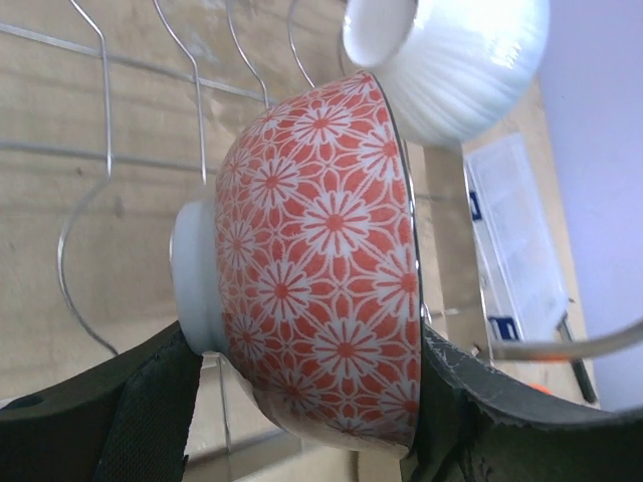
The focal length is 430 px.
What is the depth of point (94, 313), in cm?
19.2
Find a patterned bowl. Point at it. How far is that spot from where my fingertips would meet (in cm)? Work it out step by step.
Where the fingertips would meet: at (303, 318), depth: about 14.8 cm
Patterned bowl: at (296, 275), depth: about 8.8 cm
Ahead = object depth - fingertip depth = 8.8 - 14.8 = -6.0 cm
Right of the fingertips: about 0.2 cm
Down from the fingertips: about -1.9 cm
Straight-line distance = sqrt(ahead^2 + right^2 + down^2) = sqrt((-6.0)^2 + 0.2^2 + (-1.9)^2) = 6.3 cm
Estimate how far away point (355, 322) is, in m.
0.085
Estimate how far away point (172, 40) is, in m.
0.238
